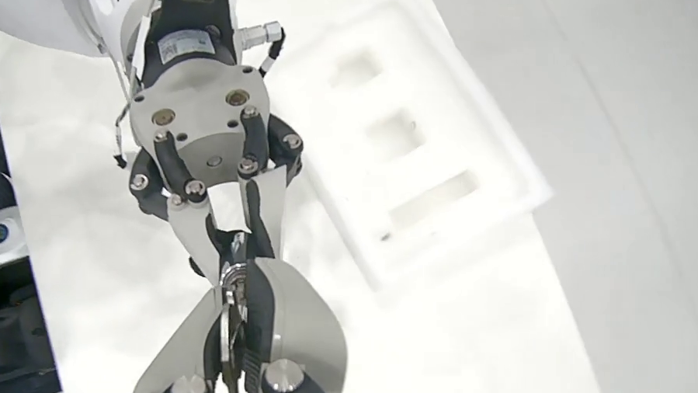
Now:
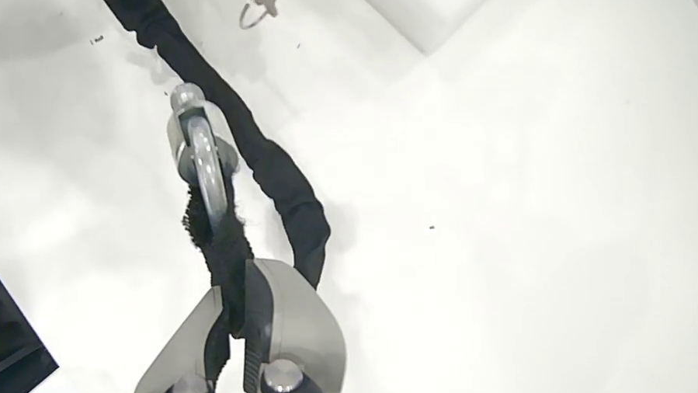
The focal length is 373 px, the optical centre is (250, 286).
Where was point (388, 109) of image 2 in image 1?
[341, 315]
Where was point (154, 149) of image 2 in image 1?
[184, 289]
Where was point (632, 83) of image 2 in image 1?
[505, 347]
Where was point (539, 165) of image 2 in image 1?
[428, 382]
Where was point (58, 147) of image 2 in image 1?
[121, 265]
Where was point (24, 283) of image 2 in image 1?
[63, 346]
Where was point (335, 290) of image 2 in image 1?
out of view
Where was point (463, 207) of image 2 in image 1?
out of view
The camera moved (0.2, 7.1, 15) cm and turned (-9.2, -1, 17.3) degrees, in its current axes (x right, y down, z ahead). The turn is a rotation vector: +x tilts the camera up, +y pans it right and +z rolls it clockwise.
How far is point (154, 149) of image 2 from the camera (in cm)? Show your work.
Match in image 1: (184, 289)
Lens distortion: small
With the camera's turn undone = (184, 289) rotated by (9.2, 1, -17.3) degrees = (185, 248)
Parallax in y = 248 - 149 = 99 px
Pixels from centre = 248 - 286 = -38 px
Depth = (focal length × move down - pixels from centre × move ahead) / parallax = (373 × 7.1 - (-38) × 15) / 99 = (2648.3 - (-570)) / 99 = 3218.3 / 99 = 32.5 cm
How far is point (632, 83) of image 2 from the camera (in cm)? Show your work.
Match in image 1: (505, 347)
Lens distortion: too large to triangulate
Depth ≈ 25.9 cm
